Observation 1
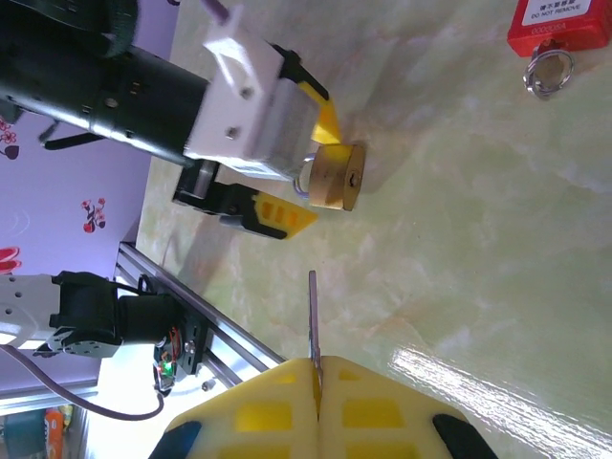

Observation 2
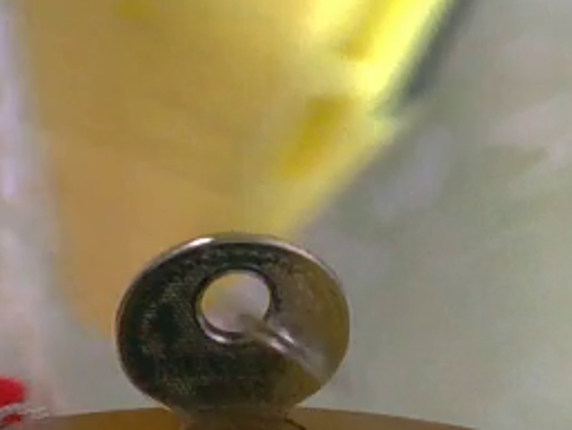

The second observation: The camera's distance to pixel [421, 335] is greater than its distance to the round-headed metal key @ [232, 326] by 0.116 m.
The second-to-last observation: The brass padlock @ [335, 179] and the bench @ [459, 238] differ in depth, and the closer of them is the bench.
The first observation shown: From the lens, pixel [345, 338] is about 0.268 m away.
